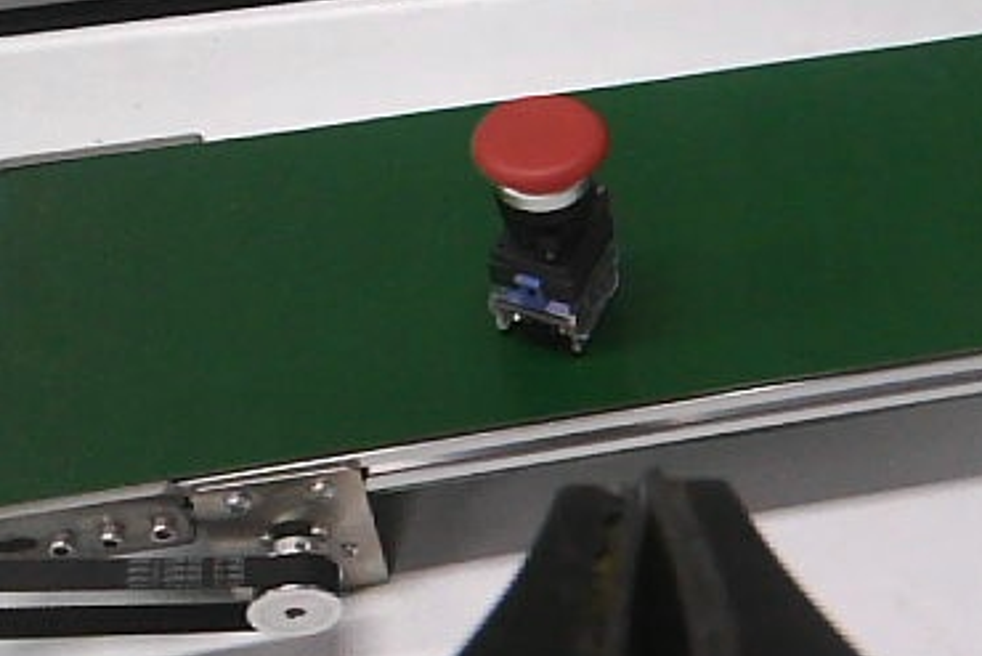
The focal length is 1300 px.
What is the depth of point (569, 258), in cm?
37.4
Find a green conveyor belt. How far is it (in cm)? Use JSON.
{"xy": [242, 301], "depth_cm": 42.5}
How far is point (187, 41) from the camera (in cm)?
62.8
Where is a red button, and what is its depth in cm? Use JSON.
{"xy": [537, 144], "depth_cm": 35.1}
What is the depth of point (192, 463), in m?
0.383
